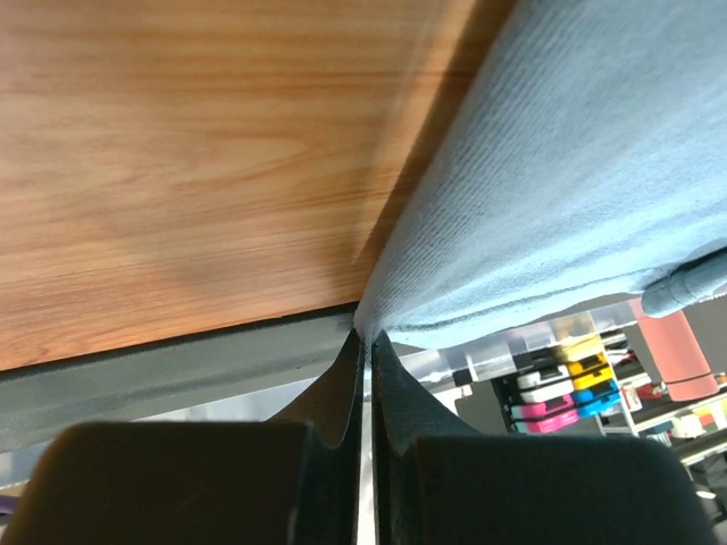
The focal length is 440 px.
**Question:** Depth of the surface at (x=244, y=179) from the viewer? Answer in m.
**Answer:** around 0.059 metres

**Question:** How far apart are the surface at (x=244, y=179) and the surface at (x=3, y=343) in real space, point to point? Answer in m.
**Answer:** around 0.075 metres

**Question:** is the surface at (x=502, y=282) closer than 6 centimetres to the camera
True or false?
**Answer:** false

